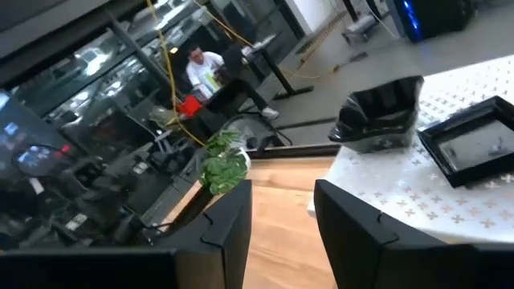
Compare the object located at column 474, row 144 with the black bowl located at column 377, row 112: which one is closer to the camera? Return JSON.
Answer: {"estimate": "object located at column 474, row 144"}
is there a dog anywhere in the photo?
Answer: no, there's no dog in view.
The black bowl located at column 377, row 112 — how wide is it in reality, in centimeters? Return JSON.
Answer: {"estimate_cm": 8.8}
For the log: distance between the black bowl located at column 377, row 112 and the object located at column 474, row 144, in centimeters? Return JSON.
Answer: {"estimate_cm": 12.0}
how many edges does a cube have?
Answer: twelve edges
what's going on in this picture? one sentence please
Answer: a tilted view past two dark gripper fingers shows a wooden surface, a patterned white cloth with a black container and a black-framed item on it, and a person sitting in the background.
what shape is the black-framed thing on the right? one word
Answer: rectangular
